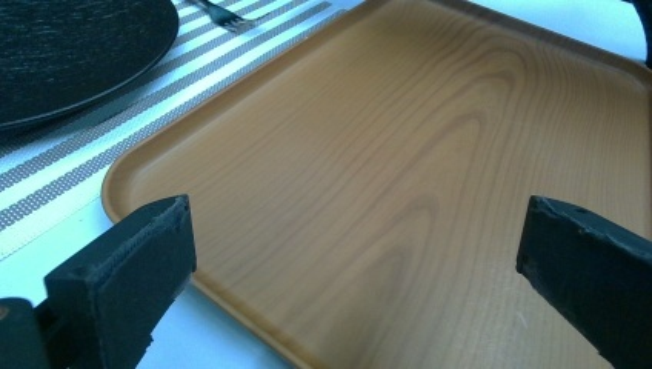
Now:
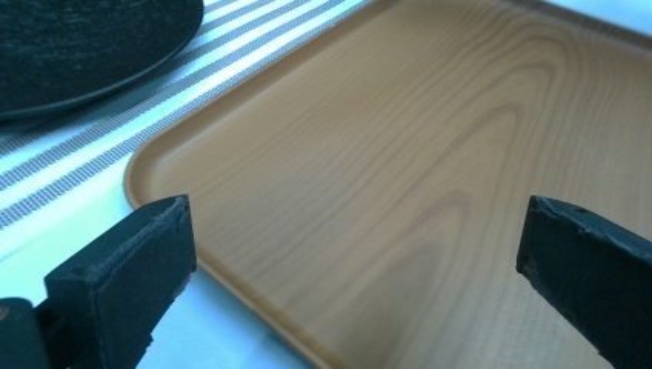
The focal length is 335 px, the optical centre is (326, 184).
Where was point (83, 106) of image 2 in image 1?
[57, 119]
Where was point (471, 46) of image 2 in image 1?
[438, 57]
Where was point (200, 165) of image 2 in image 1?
[178, 176]
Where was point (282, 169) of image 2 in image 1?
[259, 178]
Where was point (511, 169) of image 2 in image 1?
[475, 174]
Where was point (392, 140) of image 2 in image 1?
[365, 148]
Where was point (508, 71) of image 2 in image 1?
[472, 81]
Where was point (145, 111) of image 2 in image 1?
[121, 123]
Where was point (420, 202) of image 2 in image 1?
[391, 206]
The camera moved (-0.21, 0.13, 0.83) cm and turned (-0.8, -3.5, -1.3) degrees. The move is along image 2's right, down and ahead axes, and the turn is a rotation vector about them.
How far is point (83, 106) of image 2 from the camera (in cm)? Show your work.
In image 1: (57, 119)
Lens distortion: small
Corrected for the turn = (57, 119) rotated by (0.8, 3.5, 1.3) degrees = (90, 112)
Disparity in x = 90 - 83 = 7 px, too small to triangulate
Estimated depth: about 19.9 cm
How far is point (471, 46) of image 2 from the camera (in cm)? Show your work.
In image 1: (438, 57)
Lens distortion: small
Corrected for the turn = (438, 57) rotated by (0.8, 3.5, 1.3) degrees = (465, 51)
Disparity in x = 465 - 471 = -6 px, too small to triangulate
Estimated depth: about 27.4 cm
